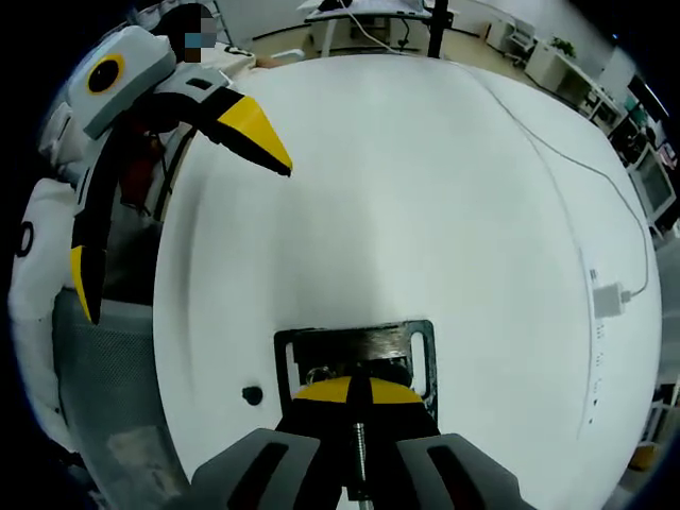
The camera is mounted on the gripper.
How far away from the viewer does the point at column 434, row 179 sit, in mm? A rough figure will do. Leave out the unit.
219
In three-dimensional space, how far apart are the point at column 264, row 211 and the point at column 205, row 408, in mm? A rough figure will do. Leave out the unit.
223
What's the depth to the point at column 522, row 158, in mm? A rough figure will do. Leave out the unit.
226
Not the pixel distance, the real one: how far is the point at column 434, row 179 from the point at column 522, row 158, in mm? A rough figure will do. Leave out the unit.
169
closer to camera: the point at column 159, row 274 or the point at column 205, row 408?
point at column 205, row 408
